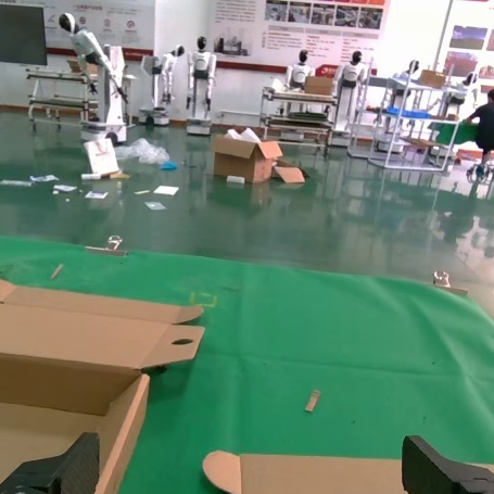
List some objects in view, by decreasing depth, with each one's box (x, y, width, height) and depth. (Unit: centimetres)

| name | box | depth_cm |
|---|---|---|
| white humanoid robot | [139, 46, 46, 80] | 607.2 |
| white humanoid robot | [187, 37, 30, 99] | 593.0 |
| metal utility cart | [261, 87, 77, 68] | 587.1 |
| white humanoid robot | [284, 50, 31, 64] | 576.0 |
| white humanoid robot | [331, 51, 34, 96] | 552.0 |
| metal utility cart | [26, 68, 72, 62] | 549.7 |
| metal utility cart | [349, 77, 110, 95] | 532.3 |
| white humanoid robot | [59, 13, 68, 131] | 515.4 |
| clear plastic bag | [115, 138, 55, 26] | 484.4 |
| open brown cardboard box | [212, 136, 70, 46] | 405.3 |

